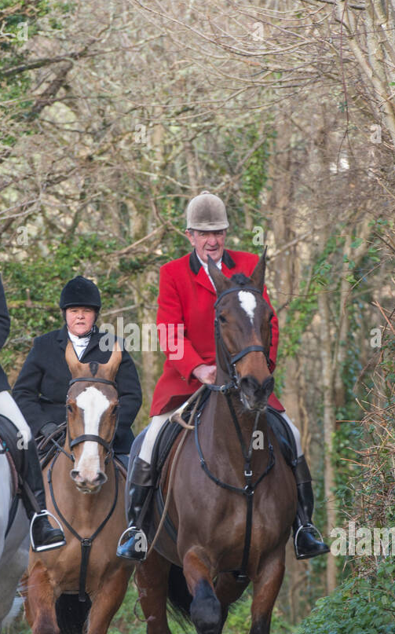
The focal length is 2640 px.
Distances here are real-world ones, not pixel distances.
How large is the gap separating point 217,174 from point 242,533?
3094 centimetres

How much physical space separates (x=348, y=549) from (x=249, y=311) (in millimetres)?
4879

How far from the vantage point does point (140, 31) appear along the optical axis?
141 ft

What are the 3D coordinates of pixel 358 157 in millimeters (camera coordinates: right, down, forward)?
(2280, -2257, 37553)

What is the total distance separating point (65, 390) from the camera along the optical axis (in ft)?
71.5

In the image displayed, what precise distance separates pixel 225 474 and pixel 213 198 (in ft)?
8.77

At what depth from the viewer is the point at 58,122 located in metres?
43.0

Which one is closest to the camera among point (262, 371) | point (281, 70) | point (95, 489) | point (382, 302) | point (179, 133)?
point (262, 371)

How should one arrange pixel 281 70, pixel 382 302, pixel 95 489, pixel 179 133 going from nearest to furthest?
pixel 95 489 < pixel 281 70 < pixel 179 133 < pixel 382 302

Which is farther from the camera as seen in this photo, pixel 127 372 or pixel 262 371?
pixel 127 372

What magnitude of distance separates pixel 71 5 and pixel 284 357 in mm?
11025

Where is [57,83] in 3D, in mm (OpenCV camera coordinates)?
(-2207, -3682, 41773)

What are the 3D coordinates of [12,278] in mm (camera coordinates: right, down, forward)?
(-2796, -581, 39848)

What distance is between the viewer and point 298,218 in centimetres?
4744

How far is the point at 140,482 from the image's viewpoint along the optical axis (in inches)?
720

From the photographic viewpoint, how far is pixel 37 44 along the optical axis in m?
41.3

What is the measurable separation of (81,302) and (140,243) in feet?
71.5

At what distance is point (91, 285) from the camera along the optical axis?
2140cm

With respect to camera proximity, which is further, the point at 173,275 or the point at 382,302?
the point at 382,302

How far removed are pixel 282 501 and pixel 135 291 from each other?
90.4ft

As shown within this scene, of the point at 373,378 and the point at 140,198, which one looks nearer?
the point at 373,378

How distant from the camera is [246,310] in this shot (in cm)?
1582

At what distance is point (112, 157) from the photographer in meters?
43.0
